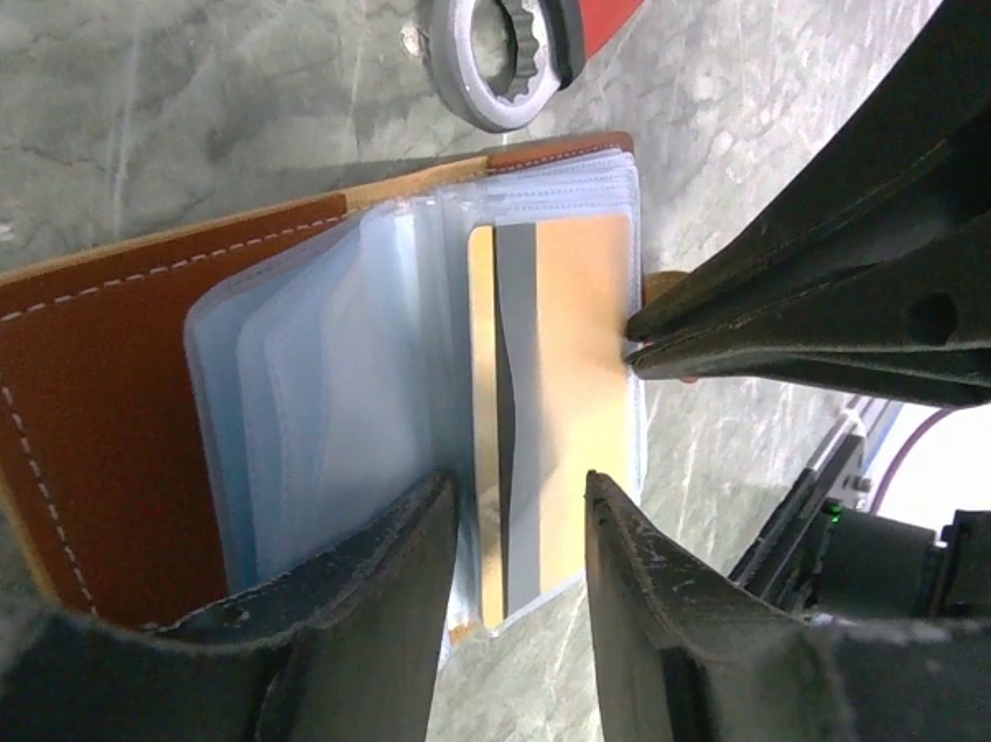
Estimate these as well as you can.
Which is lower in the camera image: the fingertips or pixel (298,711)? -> Pixel (298,711) is lower in the camera image.
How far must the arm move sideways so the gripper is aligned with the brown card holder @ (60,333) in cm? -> It comes to 5.4 centimeters to the left.
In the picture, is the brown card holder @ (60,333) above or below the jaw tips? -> The brown card holder @ (60,333) appears above the jaw tips in the picture.
